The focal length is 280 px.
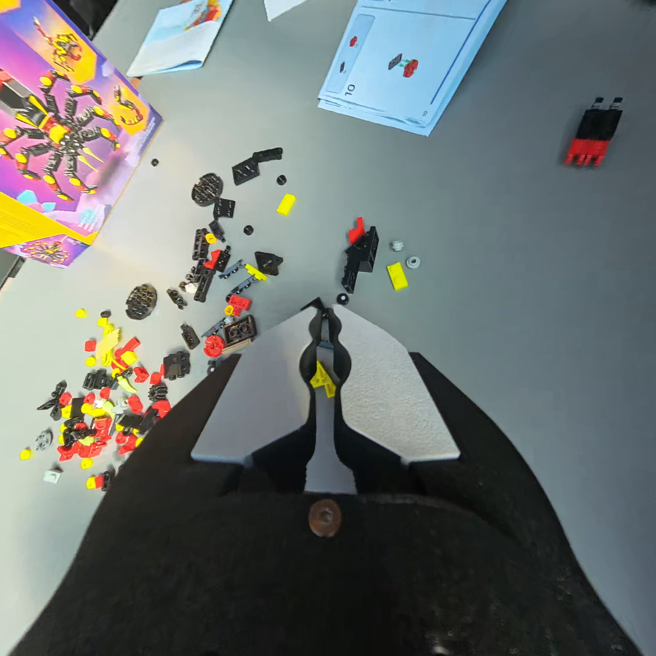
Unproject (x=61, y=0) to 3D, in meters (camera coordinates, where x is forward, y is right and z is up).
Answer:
(1.221, -1.183, 1.453)

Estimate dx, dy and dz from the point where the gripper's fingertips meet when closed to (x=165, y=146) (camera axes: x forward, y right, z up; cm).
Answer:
(14.2, -16.8, 17.8)

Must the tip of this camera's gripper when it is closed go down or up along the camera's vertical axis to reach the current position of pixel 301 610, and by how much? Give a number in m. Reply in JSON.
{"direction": "down", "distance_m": 0.050}

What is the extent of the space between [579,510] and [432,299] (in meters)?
0.118

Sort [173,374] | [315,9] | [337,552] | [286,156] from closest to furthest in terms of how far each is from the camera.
[337,552] → [173,374] → [286,156] → [315,9]

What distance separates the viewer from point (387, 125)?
202 mm

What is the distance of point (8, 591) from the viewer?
214 mm

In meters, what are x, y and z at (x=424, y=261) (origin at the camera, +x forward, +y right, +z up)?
(0.171, 0.060, 0.041)

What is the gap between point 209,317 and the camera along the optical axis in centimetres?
21.4

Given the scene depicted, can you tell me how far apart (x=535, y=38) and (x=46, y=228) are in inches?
16.36

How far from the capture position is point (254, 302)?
0.204m

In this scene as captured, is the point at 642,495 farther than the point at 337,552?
Yes

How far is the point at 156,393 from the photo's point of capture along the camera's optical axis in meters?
0.204

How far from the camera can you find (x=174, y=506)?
0.054 metres

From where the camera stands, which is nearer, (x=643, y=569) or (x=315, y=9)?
(x=643, y=569)

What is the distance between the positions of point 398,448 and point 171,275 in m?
0.242

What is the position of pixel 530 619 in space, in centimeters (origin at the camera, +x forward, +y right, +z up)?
(3.9, 2.9, -4.1)

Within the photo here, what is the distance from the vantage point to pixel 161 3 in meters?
0.361

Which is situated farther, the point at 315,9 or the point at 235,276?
the point at 315,9

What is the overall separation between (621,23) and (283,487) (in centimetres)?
34.3

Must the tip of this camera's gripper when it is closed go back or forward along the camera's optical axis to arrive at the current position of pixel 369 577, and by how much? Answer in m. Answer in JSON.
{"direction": "back", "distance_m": 0.101}

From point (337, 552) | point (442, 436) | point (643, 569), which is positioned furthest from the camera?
point (643, 569)

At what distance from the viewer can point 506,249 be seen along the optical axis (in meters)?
0.157

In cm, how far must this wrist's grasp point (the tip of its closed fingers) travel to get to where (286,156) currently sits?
16.1

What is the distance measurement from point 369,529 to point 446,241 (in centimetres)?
16.4

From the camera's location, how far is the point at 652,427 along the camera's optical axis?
0.398 ft

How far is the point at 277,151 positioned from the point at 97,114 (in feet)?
0.580
